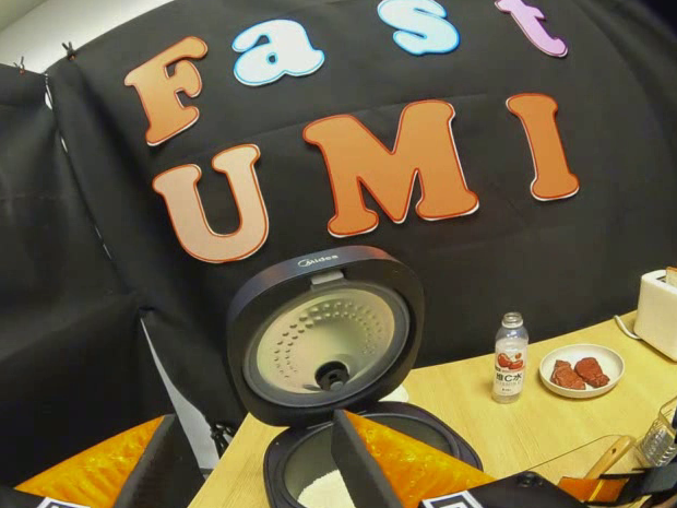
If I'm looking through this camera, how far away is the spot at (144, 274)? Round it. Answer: approx. 94 cm
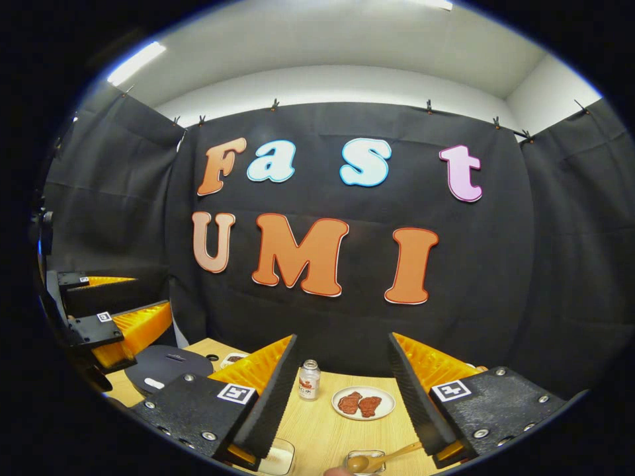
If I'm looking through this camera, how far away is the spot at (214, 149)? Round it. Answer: approx. 90 cm
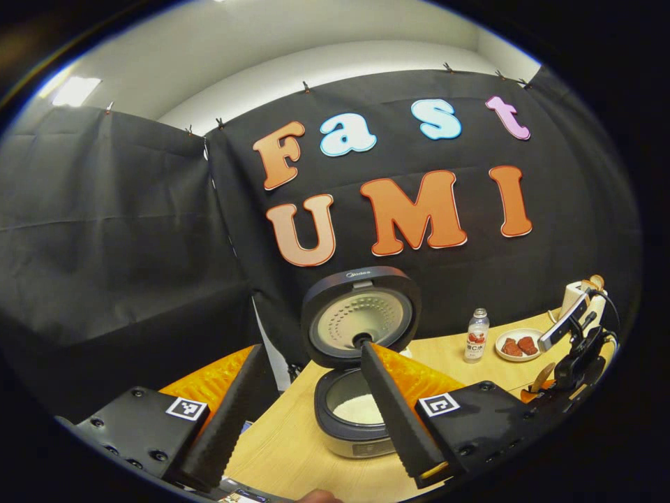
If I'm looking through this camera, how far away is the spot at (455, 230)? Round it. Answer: approx. 71 cm
